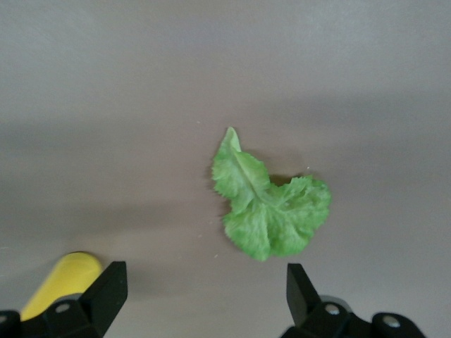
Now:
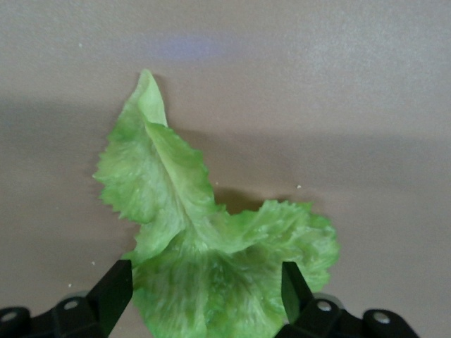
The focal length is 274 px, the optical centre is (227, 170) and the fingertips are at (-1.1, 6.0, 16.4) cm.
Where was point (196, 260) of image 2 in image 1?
[261, 212]
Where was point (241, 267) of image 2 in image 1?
[283, 212]
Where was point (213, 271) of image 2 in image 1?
[269, 217]
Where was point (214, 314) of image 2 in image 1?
[272, 240]
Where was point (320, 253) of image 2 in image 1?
[321, 198]
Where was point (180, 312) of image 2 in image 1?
[256, 239]
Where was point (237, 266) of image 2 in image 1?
[281, 212]
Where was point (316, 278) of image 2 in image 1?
[321, 212]
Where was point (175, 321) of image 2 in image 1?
[255, 243]
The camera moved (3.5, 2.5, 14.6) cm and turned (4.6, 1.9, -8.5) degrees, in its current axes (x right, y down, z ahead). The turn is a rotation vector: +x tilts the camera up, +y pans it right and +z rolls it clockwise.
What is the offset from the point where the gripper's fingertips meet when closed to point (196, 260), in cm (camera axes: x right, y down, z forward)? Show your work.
In image 1: (261, 212)
Lens distortion: small
With the camera's turn undone = (261, 212) rotated by (-4.6, -1.9, 8.5) degrees = (244, 239)
Disparity in x = 244 - 196 = 48 px
Pixels from centre = 244 - 227 = 17 px
Depth = (focal length · move right - pixels from centre · move ahead) / disparity = (274 · 3.5 - 17 · 14.6) / 48 = (959 - 248.2) / 48 = 710.8 / 48 = 14.8 cm
Right of the camera = (x - centre x) · depth / focal length = (196 - 227) · 14.8 / 274 = -1.7 cm
Down from the camera = (y - centre y) · depth / focal length = (260 - 170) · 14.8 / 274 = 4.9 cm
From the fingertips = (right, down, depth) - fingertips = (-1.7, 4.9, 14.8) - (-1.1, 6.0, 16.4) = (-0.6, -1.1, -1.6) cm
Between the fingers? maybe
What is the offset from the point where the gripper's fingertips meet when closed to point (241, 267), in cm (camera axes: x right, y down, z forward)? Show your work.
In image 1: (283, 212)
Lens distortion: small
With the camera's turn undone = (283, 212) rotated by (-4.6, -1.9, 8.5) degrees = (266, 242)
Disparity in x = 266 - 241 = 25 px
Pixels from centre = 266 - 227 = 39 px
Depth = (focal length · move right - pixels from centre · move ahead) / disparity = (274 · 3.5 - 39 · 14.6) / 25 = (959 - 569.4) / 25 = 389.6 / 25 = 15.6 cm
Right of the camera = (x - centre x) · depth / focal length = (241 - 227) · 15.6 / 274 = 0.8 cm
Down from the camera = (y - centre y) · depth / focal length = (267 - 170) · 15.6 / 274 = 5.5 cm
From the fingertips = (right, down, depth) - fingertips = (0.8, 5.5, 15.6) - (-1.1, 6.0, 16.4) = (1.9, -0.5, -0.8) cm
Between the fingers? yes
